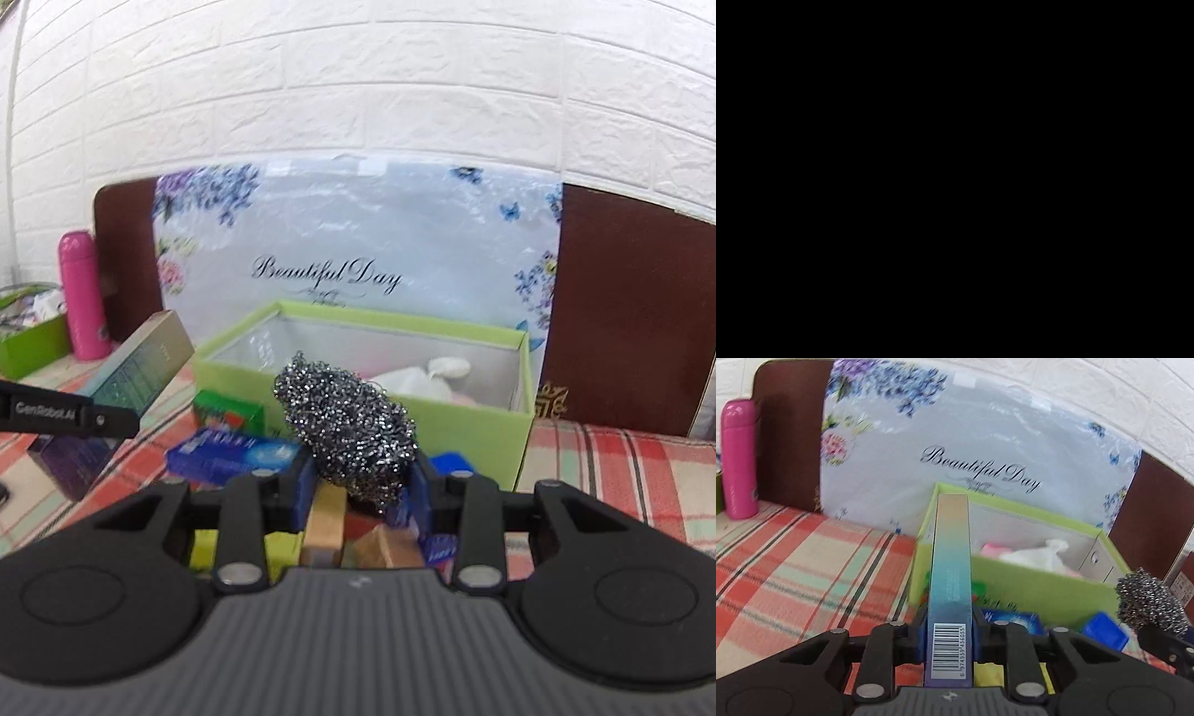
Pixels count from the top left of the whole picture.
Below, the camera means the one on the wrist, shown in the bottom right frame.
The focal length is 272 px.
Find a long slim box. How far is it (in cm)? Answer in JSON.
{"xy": [952, 561], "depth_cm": 14.3}
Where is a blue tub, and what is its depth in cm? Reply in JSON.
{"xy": [1105, 632], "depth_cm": 25.2}
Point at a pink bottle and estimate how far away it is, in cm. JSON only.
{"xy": [738, 459], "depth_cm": 30.9}
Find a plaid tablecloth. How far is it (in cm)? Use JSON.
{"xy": [771, 572], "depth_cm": 27.9}
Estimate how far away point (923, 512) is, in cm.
41.2
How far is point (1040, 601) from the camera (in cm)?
28.1
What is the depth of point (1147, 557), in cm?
42.5
